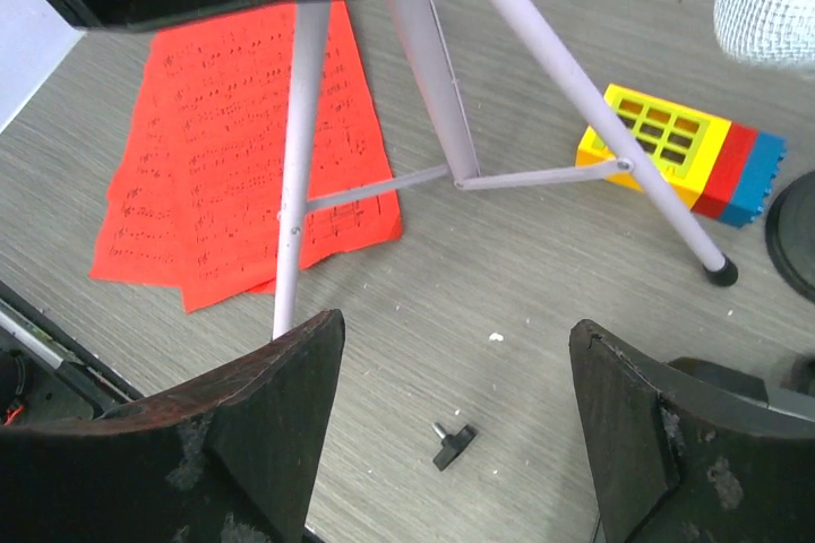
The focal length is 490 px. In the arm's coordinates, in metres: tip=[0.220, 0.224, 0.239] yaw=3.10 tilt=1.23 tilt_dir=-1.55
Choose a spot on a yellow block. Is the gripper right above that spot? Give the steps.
Yellow block: pixel (678, 132)
Going straight down, the gripper lands at: (515, 398)
Error right in the image ≈ 0.131 m
Error up in the image ≈ 0.188 m
Image right, in the arm's axes = (cos(yaw), sin(yaw)) = (cos(3.10), sin(3.10)) = (-0.999, 0.042)
Image up, in the arm's axes = (-sin(yaw), cos(yaw)) = (-0.042, -0.999)
Move = error right × image right + error up × image up = 0.131 × (-0.999, 0.042) + 0.188 × (-0.042, -0.999) = (-0.139, -0.182) m
Goal = tip + move = (0.220, 0.224) + (-0.139, -0.182) = (0.081, 0.042) m
Length of the move = √((-0.139)² + (-0.182)²) = 0.229 m
Lined up (within 0.02 m)? 0.229 ≥ 0.02, so no
